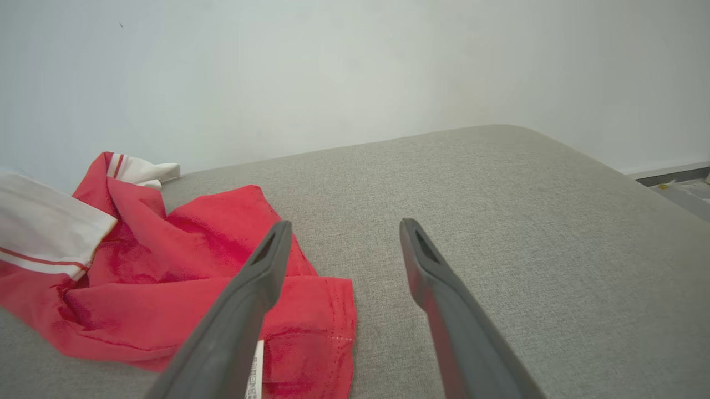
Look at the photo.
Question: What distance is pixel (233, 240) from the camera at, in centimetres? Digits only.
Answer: 21.9

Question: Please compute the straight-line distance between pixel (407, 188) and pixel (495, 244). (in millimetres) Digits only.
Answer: 111

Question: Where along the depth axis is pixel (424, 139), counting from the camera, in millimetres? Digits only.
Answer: 420

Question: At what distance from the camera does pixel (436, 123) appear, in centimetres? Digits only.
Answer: 61.9

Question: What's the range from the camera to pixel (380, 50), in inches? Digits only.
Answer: 21.0

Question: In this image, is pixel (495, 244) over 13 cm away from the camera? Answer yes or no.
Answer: yes

